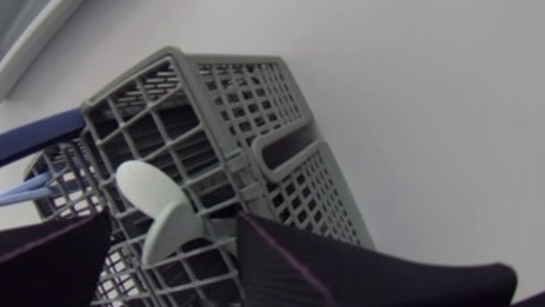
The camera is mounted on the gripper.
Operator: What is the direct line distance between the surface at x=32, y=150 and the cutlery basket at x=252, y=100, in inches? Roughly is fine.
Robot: approximately 4 inches
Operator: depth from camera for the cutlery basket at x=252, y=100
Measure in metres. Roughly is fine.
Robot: approximately 0.18 metres
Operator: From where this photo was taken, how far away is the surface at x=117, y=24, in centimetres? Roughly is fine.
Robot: approximately 29 centimetres
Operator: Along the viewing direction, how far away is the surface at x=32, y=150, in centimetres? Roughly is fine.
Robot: approximately 14 centimetres
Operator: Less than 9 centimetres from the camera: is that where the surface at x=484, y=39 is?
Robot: no
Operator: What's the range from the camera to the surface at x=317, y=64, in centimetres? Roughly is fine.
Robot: approximately 24 centimetres
